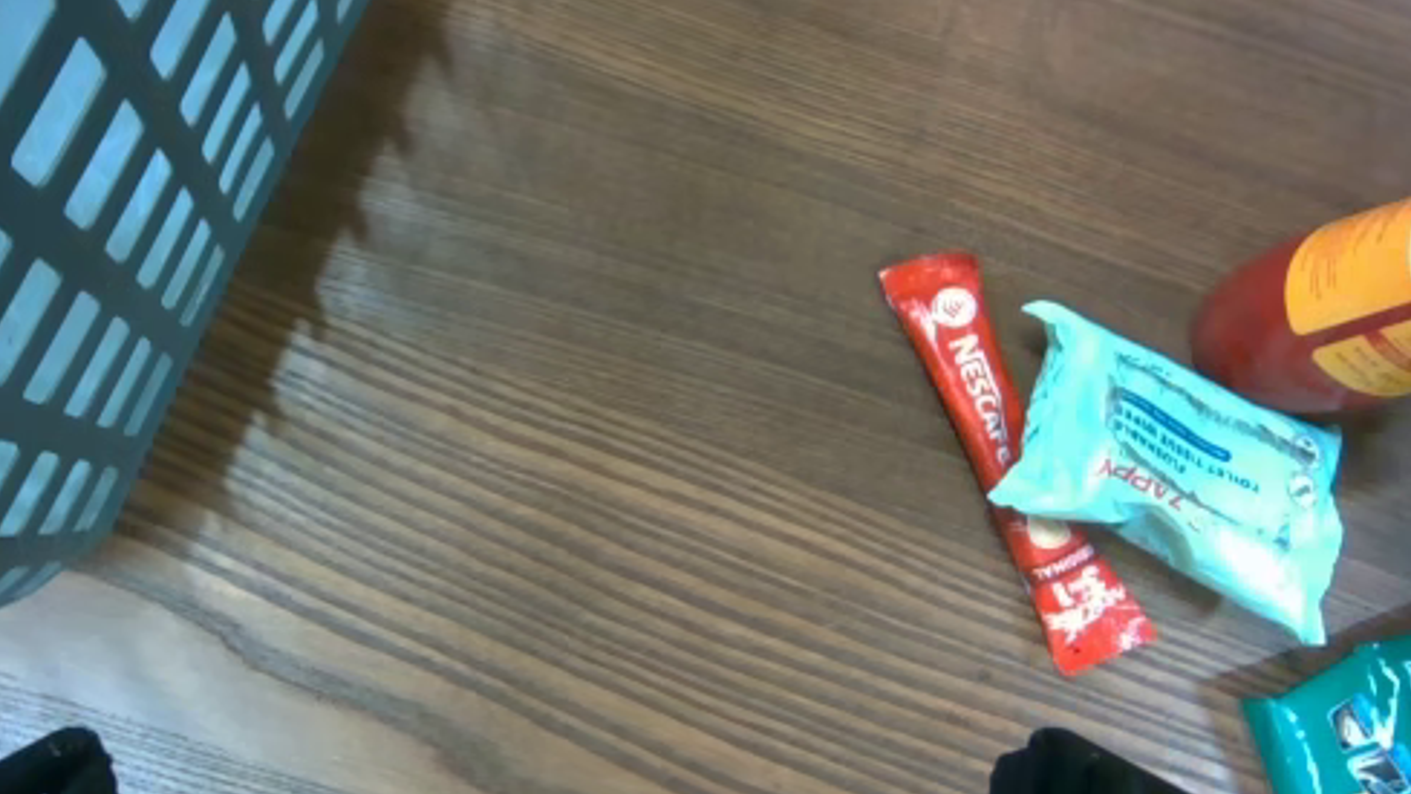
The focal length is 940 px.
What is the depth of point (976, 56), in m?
0.358
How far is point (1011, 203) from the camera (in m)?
0.350
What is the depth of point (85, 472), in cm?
26.8
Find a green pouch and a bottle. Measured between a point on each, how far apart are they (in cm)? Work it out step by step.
Green pouch: at (1372, 743), depth ≈ 31.2 cm
Bottle: at (1348, 319), depth ≈ 28.4 cm
Difference across the image ≈ 14.3 cm
Depth difference = 31.2 - 28.4 = 2.8 cm
Distance = √(difference across the image² + depth difference²) = √(14.3² + 2.8²) = 14.6 cm
